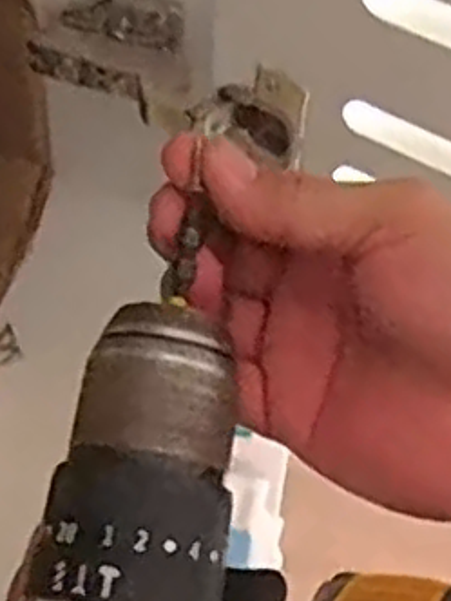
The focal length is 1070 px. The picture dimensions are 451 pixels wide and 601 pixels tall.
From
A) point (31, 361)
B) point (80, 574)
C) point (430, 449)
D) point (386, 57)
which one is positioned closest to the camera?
point (80, 574)

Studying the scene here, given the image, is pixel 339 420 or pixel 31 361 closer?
pixel 339 420

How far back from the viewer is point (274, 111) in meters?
0.415

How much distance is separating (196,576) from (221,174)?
0.358ft

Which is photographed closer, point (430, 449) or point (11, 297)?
point (430, 449)

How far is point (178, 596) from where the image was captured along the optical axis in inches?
9.97

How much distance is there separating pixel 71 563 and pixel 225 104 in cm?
22.5

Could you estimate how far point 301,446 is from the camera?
31.9cm

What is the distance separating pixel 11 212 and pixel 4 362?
0.242 feet

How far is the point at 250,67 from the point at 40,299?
0.499 feet

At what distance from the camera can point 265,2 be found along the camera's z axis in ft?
1.253

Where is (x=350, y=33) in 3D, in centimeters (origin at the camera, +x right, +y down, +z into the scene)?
(4.3, -9.1, 36.8)

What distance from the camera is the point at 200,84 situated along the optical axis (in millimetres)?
446

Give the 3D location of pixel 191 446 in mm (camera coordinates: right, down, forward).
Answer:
(-9, 36, 264)

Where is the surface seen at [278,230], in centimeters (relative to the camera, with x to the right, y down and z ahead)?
(1.5, -1.9, 29.6)

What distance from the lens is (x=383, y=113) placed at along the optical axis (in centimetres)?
38.7

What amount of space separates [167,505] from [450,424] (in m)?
0.081

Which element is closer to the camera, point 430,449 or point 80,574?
point 80,574

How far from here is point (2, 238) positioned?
19.74 inches

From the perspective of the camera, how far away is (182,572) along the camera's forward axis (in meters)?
0.255

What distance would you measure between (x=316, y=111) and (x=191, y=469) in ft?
0.611

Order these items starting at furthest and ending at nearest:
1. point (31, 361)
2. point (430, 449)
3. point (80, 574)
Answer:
point (31, 361)
point (430, 449)
point (80, 574)

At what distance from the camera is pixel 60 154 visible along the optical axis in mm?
522
